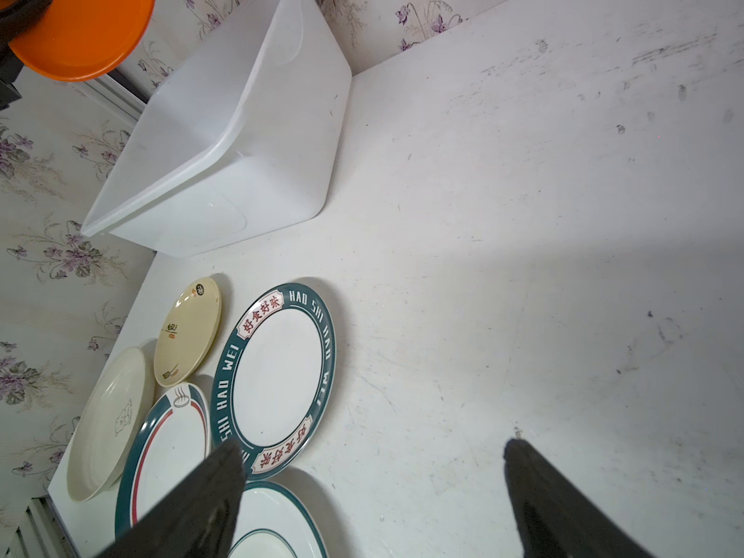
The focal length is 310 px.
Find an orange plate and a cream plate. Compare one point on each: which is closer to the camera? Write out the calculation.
Orange plate: pixel (84, 37), depth: about 27.9 cm
Cream plate: pixel (118, 405), depth: about 50.3 cm
Compare the depths: 27.9 < 50.3
Closer: orange plate
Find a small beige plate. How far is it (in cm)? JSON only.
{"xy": [189, 326], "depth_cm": 47.6}
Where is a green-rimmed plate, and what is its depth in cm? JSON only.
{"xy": [273, 380], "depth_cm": 33.2}
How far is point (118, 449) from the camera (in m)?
0.458
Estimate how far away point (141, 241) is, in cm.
50.6
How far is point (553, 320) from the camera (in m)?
0.210
